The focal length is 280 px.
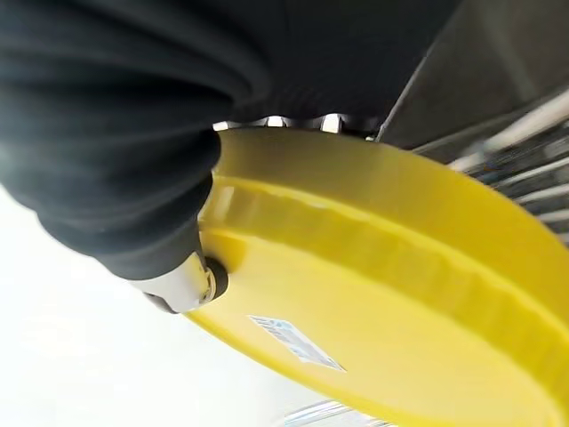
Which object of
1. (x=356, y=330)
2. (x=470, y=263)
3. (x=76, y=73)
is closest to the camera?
(x=76, y=73)

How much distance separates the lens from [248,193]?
0.270 ft

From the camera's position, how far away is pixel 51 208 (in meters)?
0.056

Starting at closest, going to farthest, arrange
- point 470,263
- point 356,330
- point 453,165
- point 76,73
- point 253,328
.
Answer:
point 76,73 < point 470,263 < point 356,330 < point 253,328 < point 453,165

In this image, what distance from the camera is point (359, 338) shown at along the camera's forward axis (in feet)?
0.390

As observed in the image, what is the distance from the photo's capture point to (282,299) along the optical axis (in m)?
0.120

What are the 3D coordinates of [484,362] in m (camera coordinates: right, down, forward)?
(0.060, 0.038, 0.079)

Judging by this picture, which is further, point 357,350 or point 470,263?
point 357,350

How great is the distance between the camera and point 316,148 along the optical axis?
84 mm

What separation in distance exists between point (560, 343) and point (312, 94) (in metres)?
0.090

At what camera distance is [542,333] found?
6.7 cm

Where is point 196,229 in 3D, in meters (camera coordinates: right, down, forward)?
(-0.022, 0.000, 0.085)

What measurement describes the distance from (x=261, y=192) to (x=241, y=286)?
0.204 feet

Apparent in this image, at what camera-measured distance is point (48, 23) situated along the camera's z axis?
0.033 metres

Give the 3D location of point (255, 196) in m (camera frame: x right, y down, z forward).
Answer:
(-0.004, -0.009, 0.081)

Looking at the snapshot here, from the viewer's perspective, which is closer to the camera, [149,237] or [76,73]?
[76,73]

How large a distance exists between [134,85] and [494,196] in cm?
9.6

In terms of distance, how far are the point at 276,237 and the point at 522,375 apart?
0.069 m

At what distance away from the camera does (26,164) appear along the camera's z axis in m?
0.048

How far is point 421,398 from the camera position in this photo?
5.70 inches

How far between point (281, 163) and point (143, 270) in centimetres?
5.0

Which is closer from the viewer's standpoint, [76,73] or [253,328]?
[76,73]
